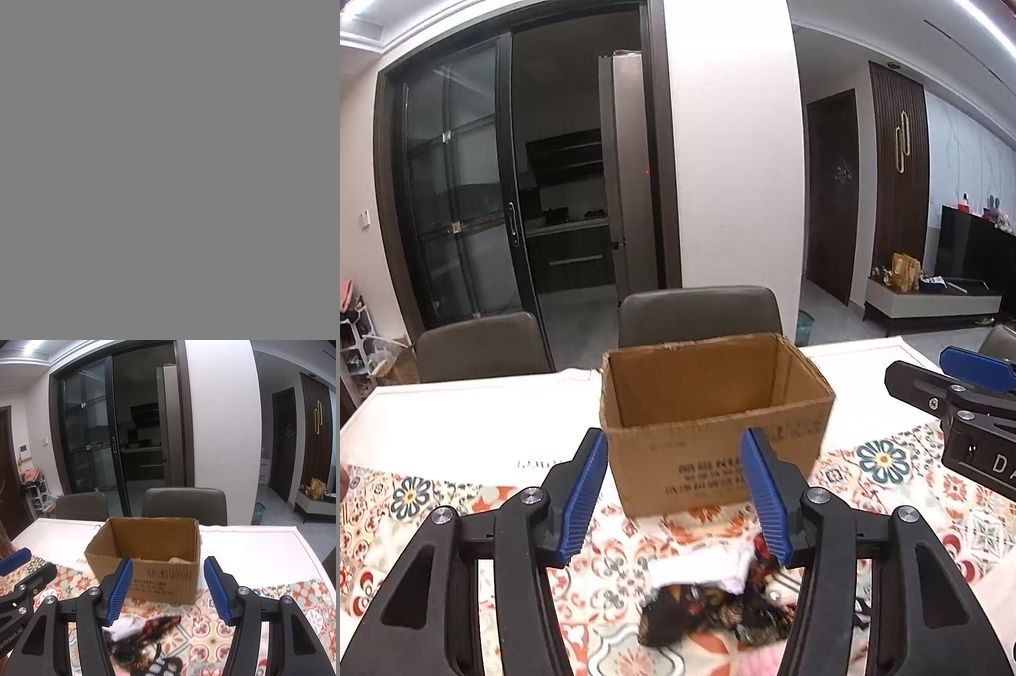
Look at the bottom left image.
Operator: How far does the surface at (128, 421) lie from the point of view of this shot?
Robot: 311.8 centimetres
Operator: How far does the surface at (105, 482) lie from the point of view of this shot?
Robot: 166.1 centimetres
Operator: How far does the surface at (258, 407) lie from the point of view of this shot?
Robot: 96.2 centimetres
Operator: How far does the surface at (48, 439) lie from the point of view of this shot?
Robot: 135.9 centimetres
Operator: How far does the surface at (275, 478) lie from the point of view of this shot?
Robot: 269.7 centimetres
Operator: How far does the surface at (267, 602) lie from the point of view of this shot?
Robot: 6.5 centimetres
